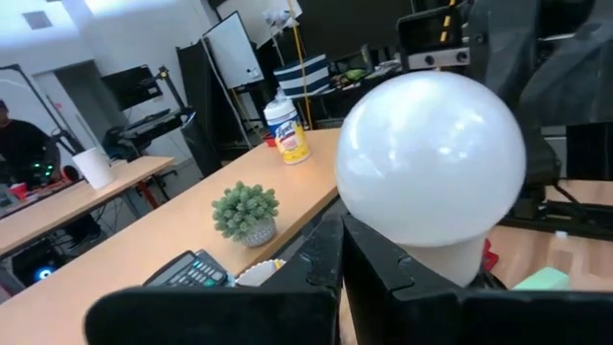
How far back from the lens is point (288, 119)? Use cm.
108.0 centimetres or so.

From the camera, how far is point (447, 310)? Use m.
Around 0.039 metres.

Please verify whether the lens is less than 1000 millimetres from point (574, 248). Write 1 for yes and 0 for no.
1

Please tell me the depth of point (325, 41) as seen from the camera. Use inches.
It's roughly 137.3 inches from the lens.

